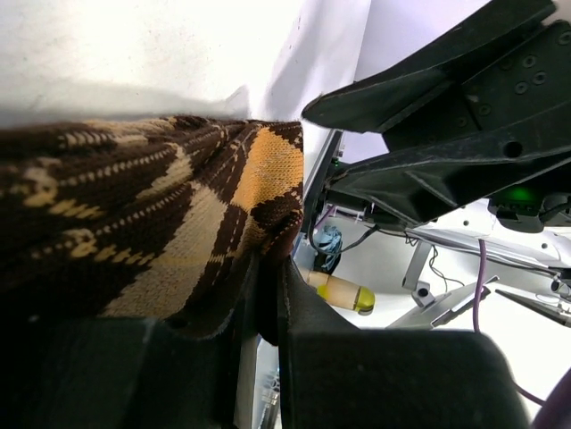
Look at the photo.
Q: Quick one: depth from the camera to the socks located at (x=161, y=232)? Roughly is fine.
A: About 8 centimetres.
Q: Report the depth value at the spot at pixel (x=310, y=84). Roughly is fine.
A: 27 centimetres.
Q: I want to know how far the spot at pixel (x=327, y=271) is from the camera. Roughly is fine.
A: The depth is 99 centimetres.
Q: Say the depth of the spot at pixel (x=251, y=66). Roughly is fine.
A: 14 centimetres, roughly.
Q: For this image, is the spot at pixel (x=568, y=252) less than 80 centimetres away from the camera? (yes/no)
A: Yes
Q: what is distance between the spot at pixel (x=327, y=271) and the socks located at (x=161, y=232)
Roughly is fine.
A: Best guess: 94 centimetres.
